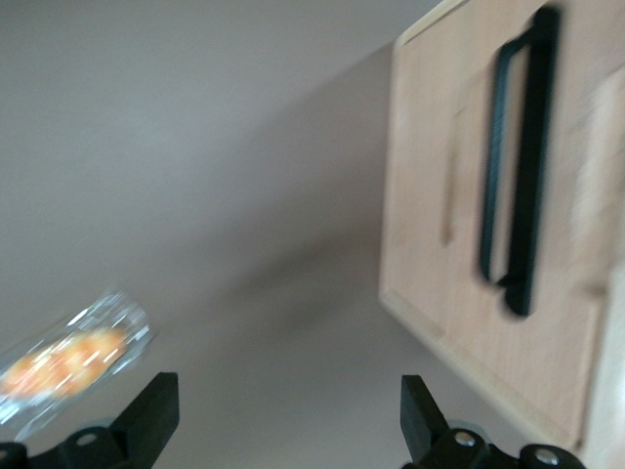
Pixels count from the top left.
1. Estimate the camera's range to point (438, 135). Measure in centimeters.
Estimated at 36.9 cm.
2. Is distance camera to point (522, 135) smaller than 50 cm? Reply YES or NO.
YES
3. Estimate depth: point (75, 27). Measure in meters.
That's 0.388 m.
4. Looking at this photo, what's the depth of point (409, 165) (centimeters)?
Somewhere near 42.8 cm.
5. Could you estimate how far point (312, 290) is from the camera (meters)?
About 0.497 m from the camera.
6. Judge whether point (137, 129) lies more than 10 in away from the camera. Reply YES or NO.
YES
